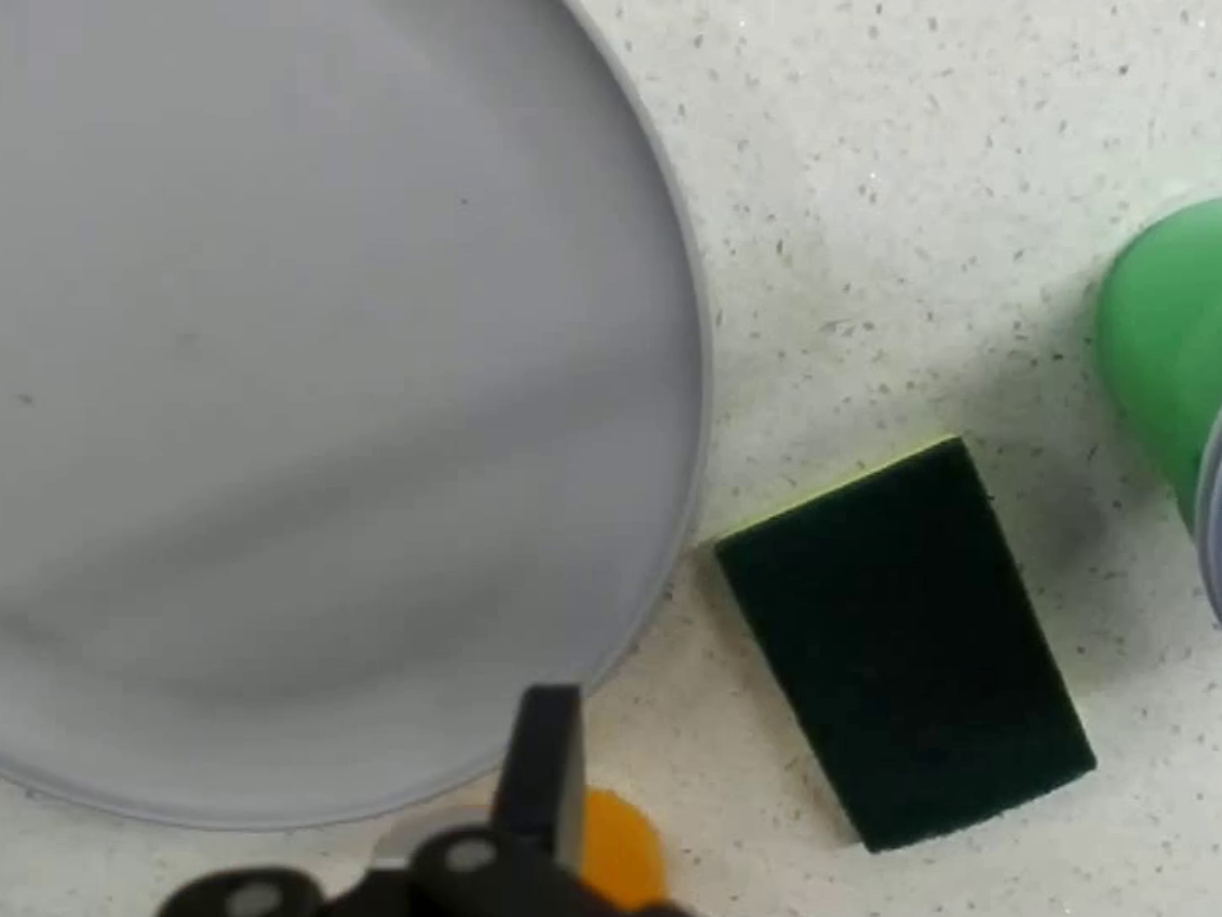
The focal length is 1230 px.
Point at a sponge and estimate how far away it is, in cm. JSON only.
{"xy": [877, 589], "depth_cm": 32.4}
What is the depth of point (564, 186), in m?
0.293
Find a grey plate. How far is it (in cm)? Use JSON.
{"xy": [155, 307], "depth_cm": 30.6}
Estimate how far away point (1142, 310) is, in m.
0.275
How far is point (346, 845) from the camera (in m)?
0.383
